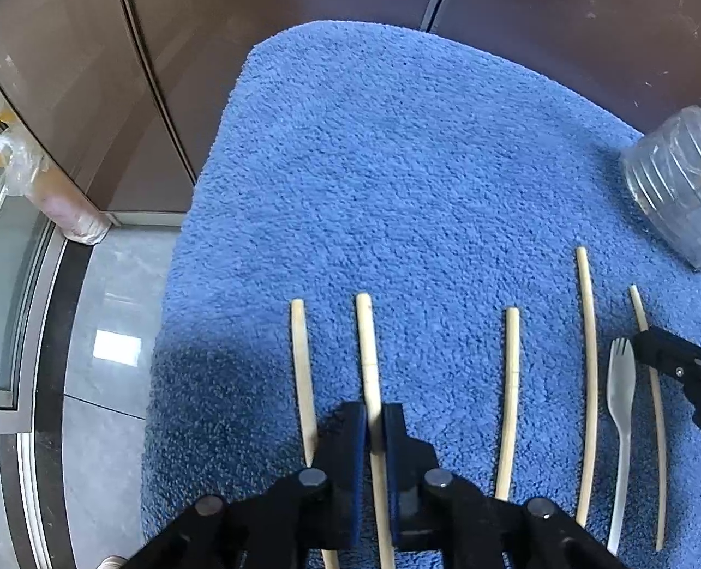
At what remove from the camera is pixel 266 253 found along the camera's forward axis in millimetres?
133

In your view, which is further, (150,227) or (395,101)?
(150,227)

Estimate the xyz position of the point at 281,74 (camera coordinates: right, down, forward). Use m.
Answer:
(-0.042, -0.125, 0.168)

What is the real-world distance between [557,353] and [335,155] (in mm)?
141

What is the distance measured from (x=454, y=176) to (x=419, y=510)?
0.146 m

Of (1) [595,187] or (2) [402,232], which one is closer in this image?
(2) [402,232]

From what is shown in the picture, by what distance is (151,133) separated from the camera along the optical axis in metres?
0.332

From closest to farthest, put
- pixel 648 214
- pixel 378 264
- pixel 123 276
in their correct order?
pixel 378 264 < pixel 648 214 < pixel 123 276

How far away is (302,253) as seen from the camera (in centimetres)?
13.5

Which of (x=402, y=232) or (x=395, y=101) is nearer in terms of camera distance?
(x=402, y=232)

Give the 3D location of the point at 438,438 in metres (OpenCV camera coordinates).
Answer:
(0.034, 0.060, 0.117)

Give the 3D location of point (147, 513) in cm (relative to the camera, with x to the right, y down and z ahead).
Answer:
(-8.8, 9.0, 9.5)

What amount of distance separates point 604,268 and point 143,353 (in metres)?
0.682

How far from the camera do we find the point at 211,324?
122mm

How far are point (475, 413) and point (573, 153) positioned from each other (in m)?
0.184

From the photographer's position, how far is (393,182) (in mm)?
150

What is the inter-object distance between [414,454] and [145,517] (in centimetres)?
11.6

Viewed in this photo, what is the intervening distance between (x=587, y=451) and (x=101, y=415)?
0.745 metres

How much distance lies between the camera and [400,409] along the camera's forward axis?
0.110 meters

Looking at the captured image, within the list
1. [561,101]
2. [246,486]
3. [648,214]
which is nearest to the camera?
[246,486]

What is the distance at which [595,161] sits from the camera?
18.1 centimetres

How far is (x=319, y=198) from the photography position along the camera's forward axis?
14.4cm

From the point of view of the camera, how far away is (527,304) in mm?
139
